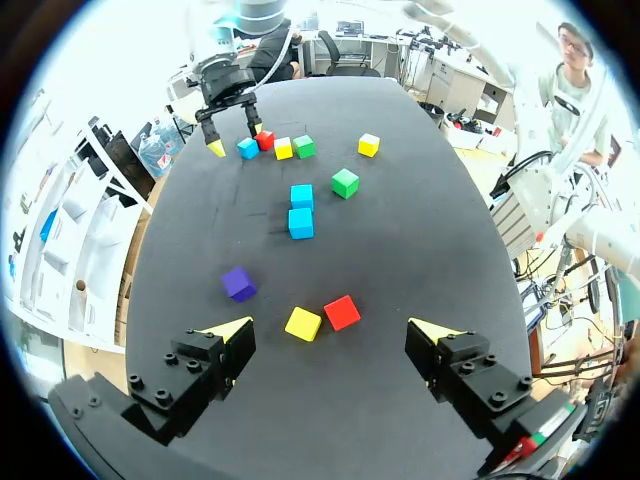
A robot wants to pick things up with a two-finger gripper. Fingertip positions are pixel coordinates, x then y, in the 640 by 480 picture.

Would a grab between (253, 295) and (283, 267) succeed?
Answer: No

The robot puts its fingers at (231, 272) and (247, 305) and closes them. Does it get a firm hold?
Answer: Yes

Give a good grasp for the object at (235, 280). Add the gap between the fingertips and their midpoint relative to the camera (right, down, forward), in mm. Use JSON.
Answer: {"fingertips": [[226, 296], [258, 276]], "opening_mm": 54, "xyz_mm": [-114, 55, 255]}

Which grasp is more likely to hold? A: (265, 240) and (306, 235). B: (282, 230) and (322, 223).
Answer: B

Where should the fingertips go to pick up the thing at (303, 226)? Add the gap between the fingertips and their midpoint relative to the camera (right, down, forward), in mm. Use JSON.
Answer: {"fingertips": [[284, 228], [321, 225]], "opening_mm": 52, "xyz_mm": [-38, -24, 293]}

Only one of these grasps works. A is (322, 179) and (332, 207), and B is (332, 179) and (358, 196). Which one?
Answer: B

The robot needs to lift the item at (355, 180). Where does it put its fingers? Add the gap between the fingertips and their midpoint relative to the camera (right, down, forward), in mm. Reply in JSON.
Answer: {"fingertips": [[326, 178], [361, 200]], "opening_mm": 72, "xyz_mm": [22, -87, 323]}

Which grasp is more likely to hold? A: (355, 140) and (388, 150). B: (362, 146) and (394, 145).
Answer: A

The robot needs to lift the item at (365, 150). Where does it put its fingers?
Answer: [[356, 143], [381, 153]]

